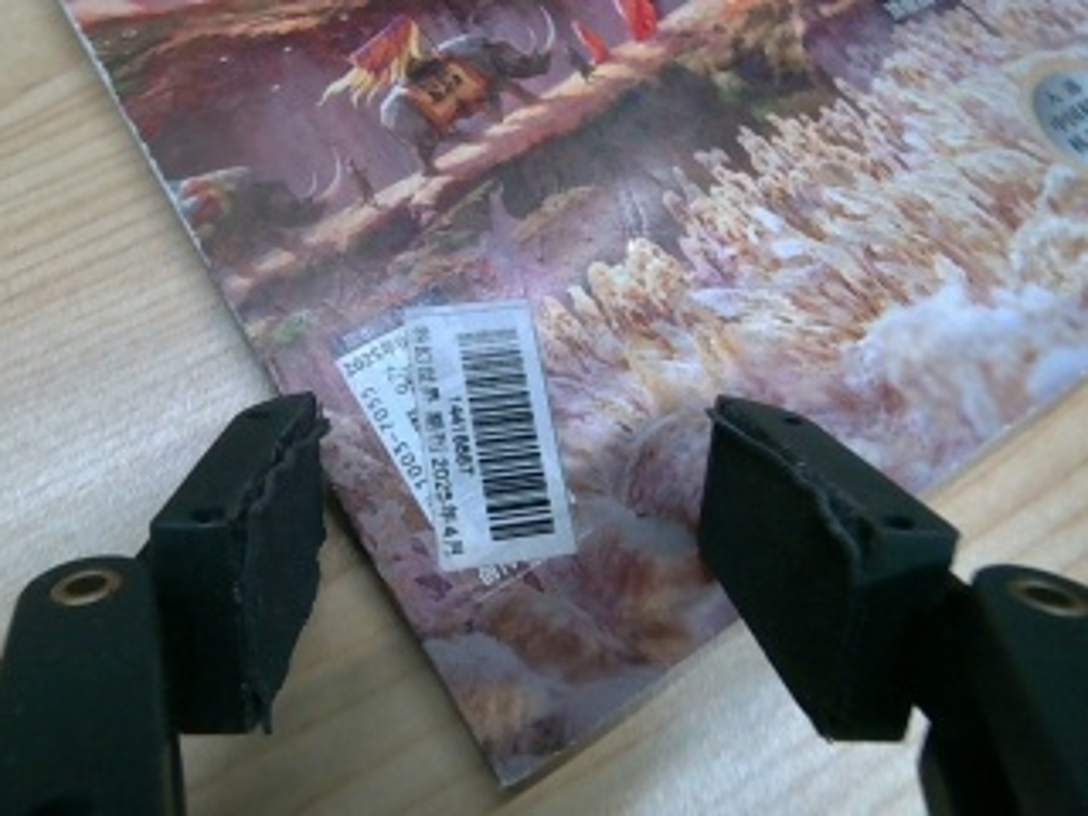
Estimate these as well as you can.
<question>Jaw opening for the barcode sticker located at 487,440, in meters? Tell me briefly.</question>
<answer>Width-wise, the barcode sticker located at 487,440 comes in at 0.019 m.</answer>
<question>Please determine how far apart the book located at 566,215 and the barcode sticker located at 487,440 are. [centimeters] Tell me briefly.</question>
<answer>Straight-line distance, the book located at 566,215 to the barcode sticker located at 487,440: 4.2 cm.</answer>
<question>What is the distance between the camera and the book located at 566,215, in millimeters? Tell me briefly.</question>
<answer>Relative to the camera, the book located at 566,215 sits at a depth of 122 mm.</answer>
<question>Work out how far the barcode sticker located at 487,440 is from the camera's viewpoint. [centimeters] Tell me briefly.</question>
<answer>The distance from the camera to the barcode sticker located at 487,440 is 10.7 cm.</answer>
